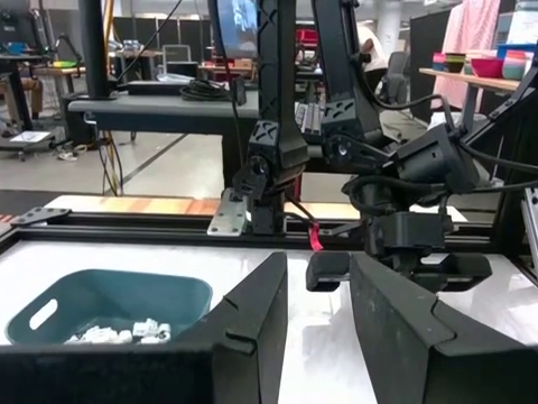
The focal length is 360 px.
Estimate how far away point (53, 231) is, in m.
0.520
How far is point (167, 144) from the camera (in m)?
3.933
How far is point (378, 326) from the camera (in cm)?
8.1
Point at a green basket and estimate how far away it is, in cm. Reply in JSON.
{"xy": [100, 297], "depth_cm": 36.2}
